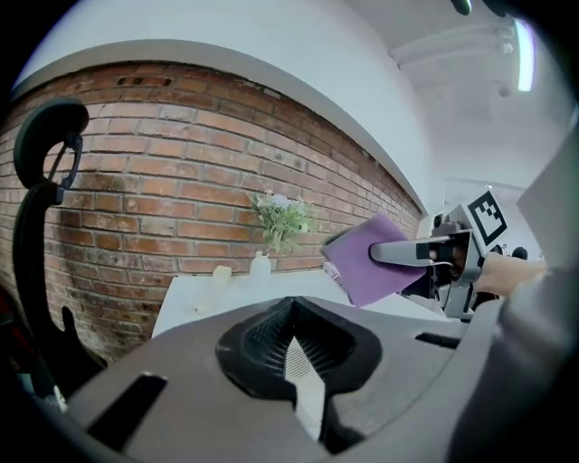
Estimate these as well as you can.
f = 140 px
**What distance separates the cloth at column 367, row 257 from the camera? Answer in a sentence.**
Measured from the camera, the cloth at column 367, row 257 is 7.1in away.

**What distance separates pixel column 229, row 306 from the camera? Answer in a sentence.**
Measured from the camera, pixel column 229, row 306 is 12.0in away.

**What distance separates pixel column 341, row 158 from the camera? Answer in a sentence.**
Measured from the camera, pixel column 341, row 158 is 24.2in away.

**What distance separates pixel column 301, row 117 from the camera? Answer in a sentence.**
Measured from the camera, pixel column 301, row 117 is 18.2in away.

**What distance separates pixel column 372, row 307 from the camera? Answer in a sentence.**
Measured from the camera, pixel column 372, row 307 is 15.3in away.

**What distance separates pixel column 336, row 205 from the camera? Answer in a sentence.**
Measured from the camera, pixel column 336, row 205 is 25.8in away.

